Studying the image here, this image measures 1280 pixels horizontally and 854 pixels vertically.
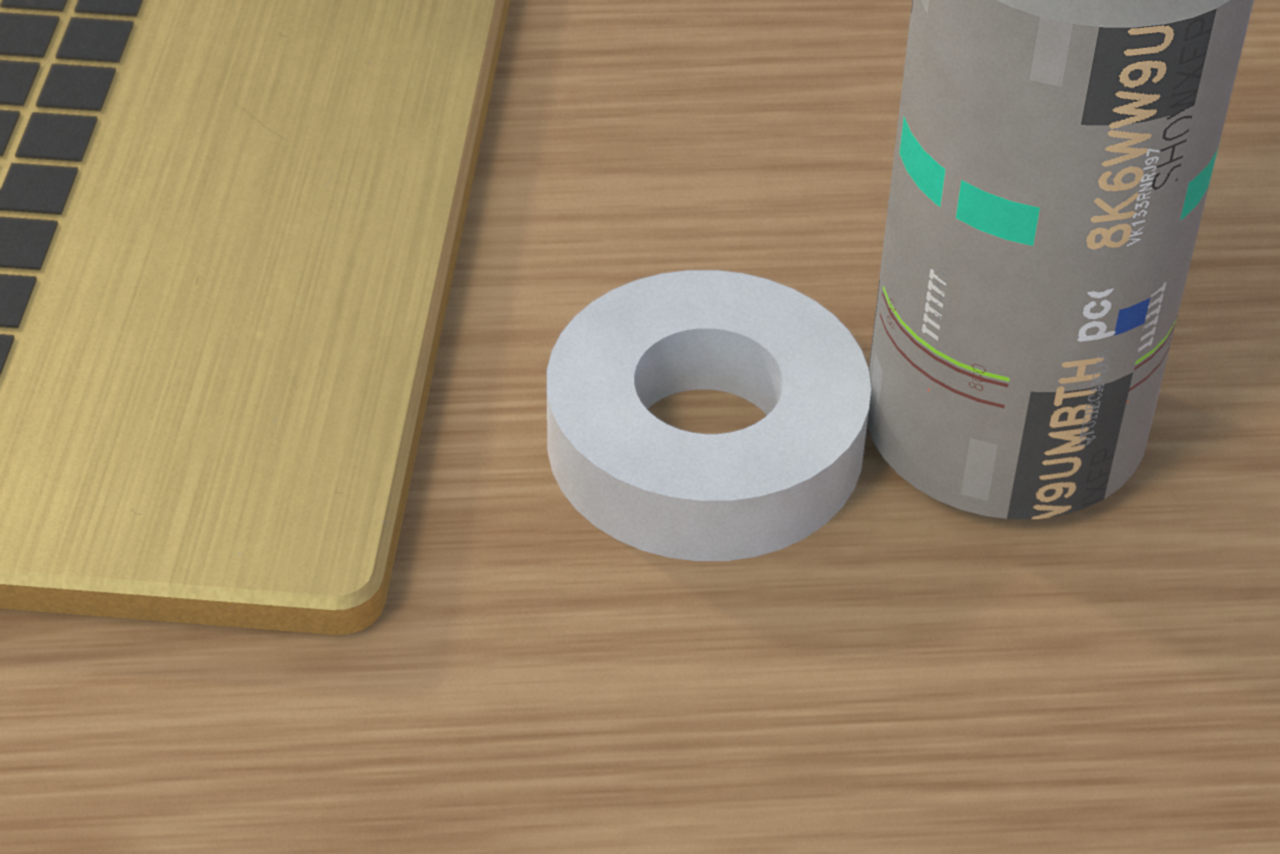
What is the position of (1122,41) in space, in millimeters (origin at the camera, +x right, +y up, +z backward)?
(84, 67, -423)

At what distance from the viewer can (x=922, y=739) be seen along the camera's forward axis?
481 mm

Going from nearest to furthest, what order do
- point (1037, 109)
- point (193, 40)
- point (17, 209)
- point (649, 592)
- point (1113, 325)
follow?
point (1037, 109)
point (1113, 325)
point (649, 592)
point (17, 209)
point (193, 40)

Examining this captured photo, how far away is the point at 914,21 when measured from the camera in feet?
1.49

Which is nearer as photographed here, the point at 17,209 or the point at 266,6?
the point at 17,209

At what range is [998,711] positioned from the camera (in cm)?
48.6

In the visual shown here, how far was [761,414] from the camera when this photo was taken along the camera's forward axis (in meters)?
0.54

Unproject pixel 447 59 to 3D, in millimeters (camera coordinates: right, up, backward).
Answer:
(-48, 92, -608)

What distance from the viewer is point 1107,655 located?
496mm

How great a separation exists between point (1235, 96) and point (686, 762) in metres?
0.25

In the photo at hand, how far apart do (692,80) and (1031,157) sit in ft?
0.63

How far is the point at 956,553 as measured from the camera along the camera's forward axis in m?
0.52

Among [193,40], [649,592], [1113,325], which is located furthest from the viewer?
[193,40]

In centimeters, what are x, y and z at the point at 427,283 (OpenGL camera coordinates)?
(-4.8, 3.2, -55.2)

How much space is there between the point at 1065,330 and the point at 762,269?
0.12 meters

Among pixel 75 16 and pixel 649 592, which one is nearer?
pixel 649 592

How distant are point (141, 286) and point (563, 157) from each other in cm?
11.2

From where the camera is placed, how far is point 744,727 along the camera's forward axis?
48.2 centimetres

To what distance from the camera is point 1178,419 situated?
0.54m

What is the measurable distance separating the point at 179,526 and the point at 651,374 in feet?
0.35

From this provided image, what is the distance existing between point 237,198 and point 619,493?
0.427ft

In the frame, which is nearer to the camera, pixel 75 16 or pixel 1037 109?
pixel 1037 109

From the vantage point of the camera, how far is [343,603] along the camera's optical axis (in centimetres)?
48.9
